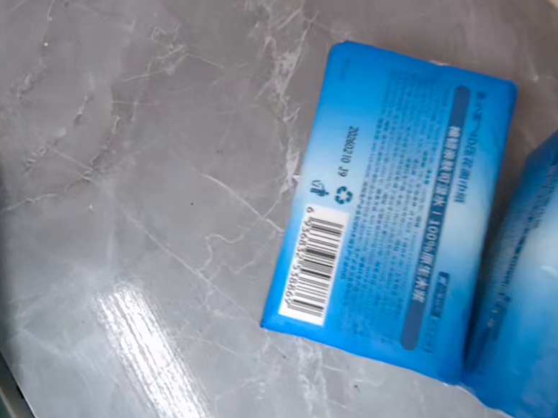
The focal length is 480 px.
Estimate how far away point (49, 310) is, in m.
0.280
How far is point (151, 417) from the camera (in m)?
0.270
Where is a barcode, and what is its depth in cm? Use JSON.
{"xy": [305, 301], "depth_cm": 20.4}
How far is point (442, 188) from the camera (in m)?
0.209
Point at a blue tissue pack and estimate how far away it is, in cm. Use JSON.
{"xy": [372, 289], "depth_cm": 20.2}
